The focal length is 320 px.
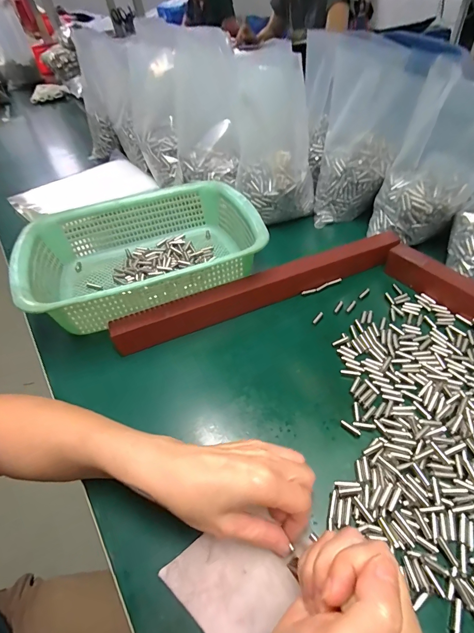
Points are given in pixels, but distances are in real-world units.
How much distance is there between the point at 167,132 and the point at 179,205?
25.4cm

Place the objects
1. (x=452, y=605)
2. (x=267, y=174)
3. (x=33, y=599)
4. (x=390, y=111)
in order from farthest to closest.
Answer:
(x=267, y=174) → (x=390, y=111) → (x=33, y=599) → (x=452, y=605)

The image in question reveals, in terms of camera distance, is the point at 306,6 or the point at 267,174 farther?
the point at 306,6

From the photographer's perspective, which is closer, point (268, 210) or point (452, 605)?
point (452, 605)

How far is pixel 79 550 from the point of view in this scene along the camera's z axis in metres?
0.468

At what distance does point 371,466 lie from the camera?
0.273m

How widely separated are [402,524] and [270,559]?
107 mm

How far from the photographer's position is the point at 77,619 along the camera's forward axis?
335 mm

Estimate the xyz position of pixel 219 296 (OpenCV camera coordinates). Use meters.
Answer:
(-0.020, -0.023, 0.400)

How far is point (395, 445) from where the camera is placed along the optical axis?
0.278 meters

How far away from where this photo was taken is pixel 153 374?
0.398 meters

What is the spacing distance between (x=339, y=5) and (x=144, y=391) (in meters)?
1.398

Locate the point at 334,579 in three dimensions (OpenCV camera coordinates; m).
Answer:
(0.050, 0.135, 0.155)

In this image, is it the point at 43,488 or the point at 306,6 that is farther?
the point at 306,6

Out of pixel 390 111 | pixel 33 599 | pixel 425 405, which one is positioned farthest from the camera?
pixel 390 111

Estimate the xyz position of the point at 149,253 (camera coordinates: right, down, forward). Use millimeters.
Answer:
(-135, -98, 526)

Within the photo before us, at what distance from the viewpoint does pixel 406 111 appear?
44.0 centimetres

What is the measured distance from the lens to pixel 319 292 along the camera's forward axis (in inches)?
17.34

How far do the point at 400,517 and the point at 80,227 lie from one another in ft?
2.181

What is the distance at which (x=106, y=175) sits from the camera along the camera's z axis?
0.748 metres

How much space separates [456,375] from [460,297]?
114 mm

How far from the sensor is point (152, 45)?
0.634 meters

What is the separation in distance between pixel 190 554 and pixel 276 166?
0.520 meters
